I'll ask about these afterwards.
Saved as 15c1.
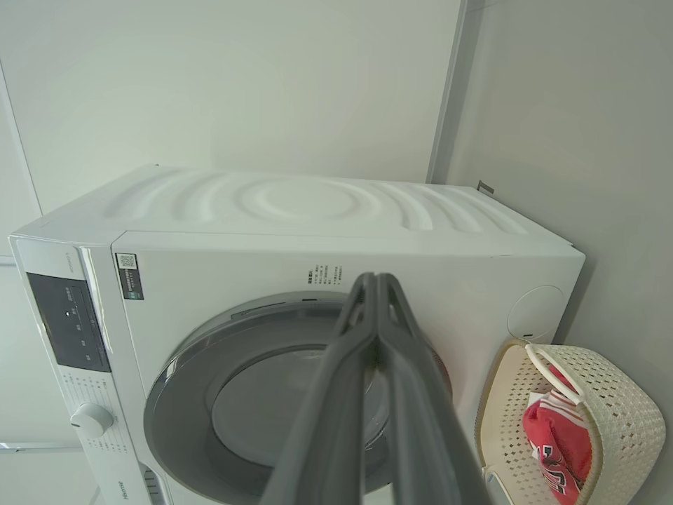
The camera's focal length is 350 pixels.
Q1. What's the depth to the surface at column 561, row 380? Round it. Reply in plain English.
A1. As far as I can tell, the surface at column 561, row 380 is 15 inches from the camera.

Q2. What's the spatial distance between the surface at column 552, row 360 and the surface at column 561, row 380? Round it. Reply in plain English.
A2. The 3D distance between the surface at column 552, row 360 and the surface at column 561, row 380 comes to 1 inch.

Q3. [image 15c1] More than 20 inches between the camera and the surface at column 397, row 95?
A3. yes

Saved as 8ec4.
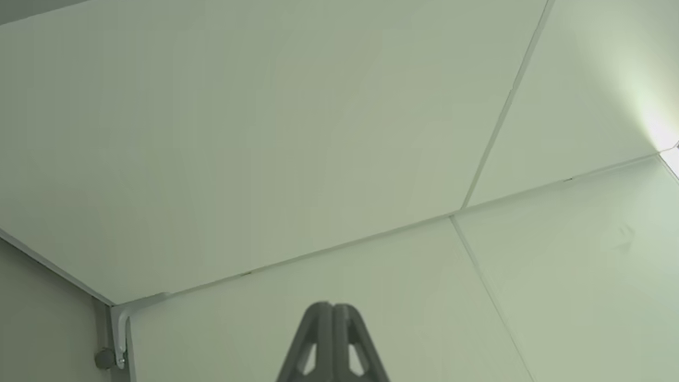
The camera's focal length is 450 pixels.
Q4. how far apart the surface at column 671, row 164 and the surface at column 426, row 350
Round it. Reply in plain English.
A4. Taking depth into account, the surface at column 671, row 164 and the surface at column 426, row 350 are 33 inches apart.

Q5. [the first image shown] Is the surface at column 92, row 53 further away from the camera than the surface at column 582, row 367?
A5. yes

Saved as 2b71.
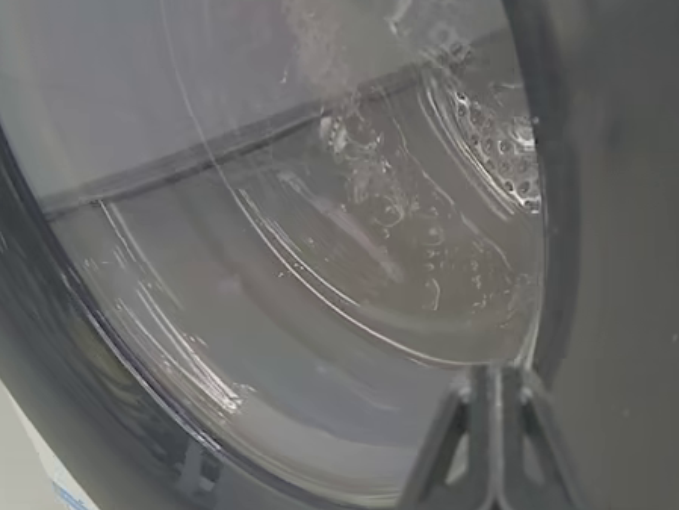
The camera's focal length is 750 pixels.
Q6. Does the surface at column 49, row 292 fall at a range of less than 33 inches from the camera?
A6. yes

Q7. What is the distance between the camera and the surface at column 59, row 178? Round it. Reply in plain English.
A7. The range from the camera to the surface at column 59, row 178 is 14 inches.

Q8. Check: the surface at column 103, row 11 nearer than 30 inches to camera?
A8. yes

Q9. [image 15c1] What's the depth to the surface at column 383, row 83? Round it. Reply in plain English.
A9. Seen from the camera, the surface at column 383, row 83 lies at a depth of 33 inches.

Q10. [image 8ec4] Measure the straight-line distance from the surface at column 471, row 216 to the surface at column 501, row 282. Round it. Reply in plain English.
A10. From the surface at column 471, row 216 to the surface at column 501, row 282 it is 7 inches.

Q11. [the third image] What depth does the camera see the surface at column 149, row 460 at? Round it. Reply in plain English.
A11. The estimated depth of the surface at column 149, row 460 from the camera is 14 inches.

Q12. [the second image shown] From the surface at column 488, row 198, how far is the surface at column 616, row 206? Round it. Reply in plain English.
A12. Straight-line distance, the surface at column 488, row 198 to the surface at column 616, row 206: 13 inches.

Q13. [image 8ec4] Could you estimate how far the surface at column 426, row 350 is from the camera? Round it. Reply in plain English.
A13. The range from the camera to the surface at column 426, row 350 is 38 inches.

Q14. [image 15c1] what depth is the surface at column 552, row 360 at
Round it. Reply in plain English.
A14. The z-distance from the camera to the surface at column 552, row 360 is 15 inches.

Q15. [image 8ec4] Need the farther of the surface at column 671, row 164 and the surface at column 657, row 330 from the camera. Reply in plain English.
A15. Comparing the surface at column 657, row 330 and the surface at column 671, row 164, the more distant object is the surface at column 671, row 164.

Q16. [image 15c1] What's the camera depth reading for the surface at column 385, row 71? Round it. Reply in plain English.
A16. The camera sees the surface at column 385, row 71 at a depth of 32 inches.

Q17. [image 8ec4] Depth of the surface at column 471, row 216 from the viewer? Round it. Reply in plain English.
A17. The depth at the surface at column 471, row 216 is 45 inches.

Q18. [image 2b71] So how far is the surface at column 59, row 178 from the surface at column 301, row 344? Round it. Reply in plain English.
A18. The estimated distance from the surface at column 301, row 344 to the surface at column 59, row 178 is 5 inches.

